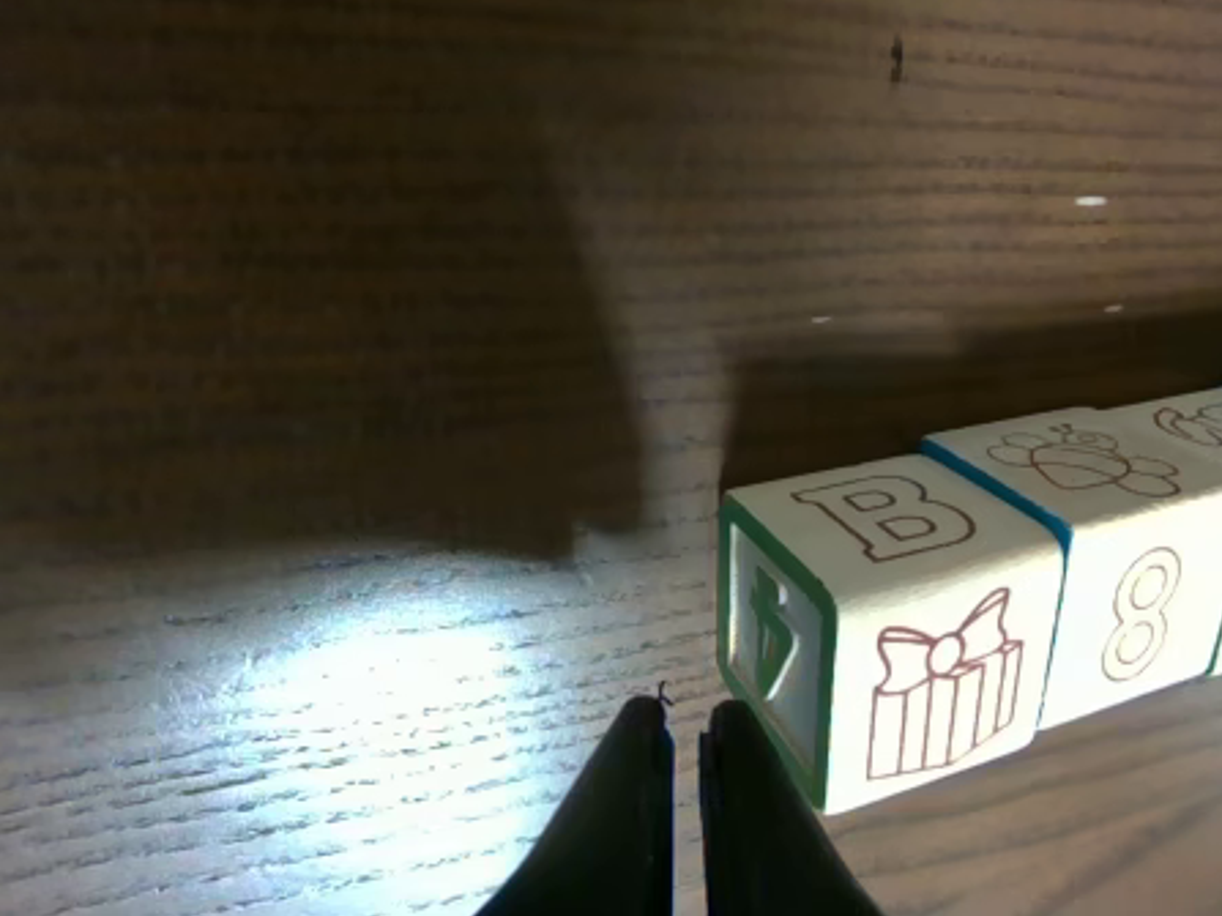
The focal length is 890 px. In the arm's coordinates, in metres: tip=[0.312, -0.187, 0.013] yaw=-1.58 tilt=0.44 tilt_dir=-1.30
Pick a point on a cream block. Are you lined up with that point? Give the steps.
Cream block: pixel (1146, 509)
Going straight down, the gripper lands at: (603, 636)
Gap right in the picture ≈ 0.057 m
Gap up in the picture ≈ 0.021 m
Picture right, in the arm's axes = (cos(yaw), sin(yaw)) = (cos(-1.58), sin(-1.58)) = (-0.009, -1.000)
Picture up, in the arm's axes = (-sin(yaw), cos(yaw)) = (1.000, -0.009)
Move = gap right × picture right + gap up × picture up = 0.057 × (-0.009, -1.000) + 0.021 × (1.000, -0.009) = (0.020, -0.057) m
Target = tip + move = (0.312, -0.187) + (0.020, -0.057) = (0.332, -0.244) m
Length of the move = √(0.020² + (-0.057)²) = 0.060 m
Lined up (within 0.02 m)? 0.060 ≥ 0.02, so no
